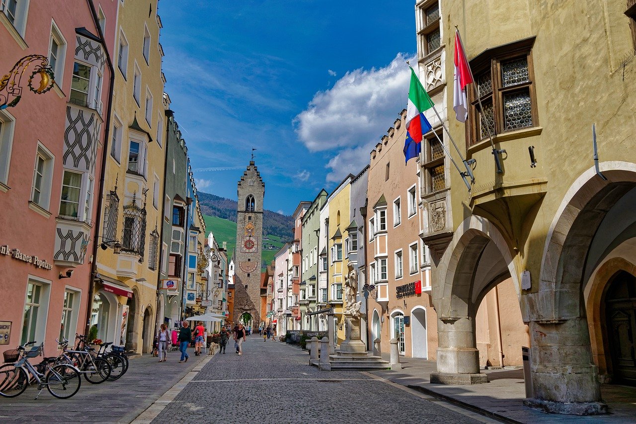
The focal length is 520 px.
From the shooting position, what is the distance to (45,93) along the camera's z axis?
510 inches

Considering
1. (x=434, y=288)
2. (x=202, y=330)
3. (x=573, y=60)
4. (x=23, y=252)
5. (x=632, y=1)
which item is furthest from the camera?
(x=202, y=330)

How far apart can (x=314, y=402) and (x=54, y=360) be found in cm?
566

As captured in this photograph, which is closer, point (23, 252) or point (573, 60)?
point (573, 60)

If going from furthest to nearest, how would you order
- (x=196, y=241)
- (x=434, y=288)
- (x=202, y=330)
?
1. (x=196, y=241)
2. (x=202, y=330)
3. (x=434, y=288)

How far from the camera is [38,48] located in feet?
40.7

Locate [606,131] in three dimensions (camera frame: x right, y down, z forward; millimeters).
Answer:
(4747, -1322, 8594)

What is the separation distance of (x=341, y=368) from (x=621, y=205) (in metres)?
12.6

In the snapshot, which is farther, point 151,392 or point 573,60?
point 151,392

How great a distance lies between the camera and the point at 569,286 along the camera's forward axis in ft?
32.3

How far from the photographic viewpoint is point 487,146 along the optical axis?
1123cm

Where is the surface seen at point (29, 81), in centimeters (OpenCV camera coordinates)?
(-563, -254, 1021)

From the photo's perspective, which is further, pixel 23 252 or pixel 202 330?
pixel 202 330

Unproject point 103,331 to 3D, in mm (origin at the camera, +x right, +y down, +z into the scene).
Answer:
(-8871, 4922, 21594)

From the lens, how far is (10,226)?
11.4 m

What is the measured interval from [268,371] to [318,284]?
37.1 m

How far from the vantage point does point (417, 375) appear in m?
17.5

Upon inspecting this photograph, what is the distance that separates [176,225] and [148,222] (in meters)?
8.65

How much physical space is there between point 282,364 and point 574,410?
51.6ft

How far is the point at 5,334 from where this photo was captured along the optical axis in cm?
1139

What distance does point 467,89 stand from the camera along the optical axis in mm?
12602

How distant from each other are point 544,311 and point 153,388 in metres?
9.26

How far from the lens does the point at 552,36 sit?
10.3 m
